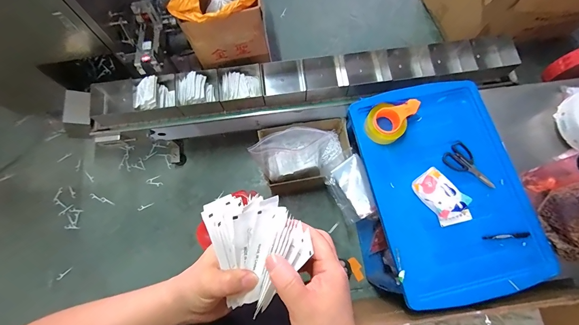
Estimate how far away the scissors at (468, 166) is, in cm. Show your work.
Edges: (451, 149), (495, 187)
Actual size parallel to the image plane ~ 17.5 cm
Size in pixels = sqrt((495 - 451)**2 + (187 - 149)**2) = 58 px
Focal length ~ 290 px
Distance = focal length * actual size / size in pixels = 290 * 17.5 / 58 = 87.5 cm
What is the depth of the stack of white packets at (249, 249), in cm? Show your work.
Edges: (217, 198), (255, 319)
Actual size parallel to the image plane ~ 11.8 cm
Size in pixels = sqrt((255 - 217)**2 + (319 - 198)**2) = 127 px
Distance = focal length * actual size / size in pixels = 290 * 11.8 / 127 = 26.9 cm
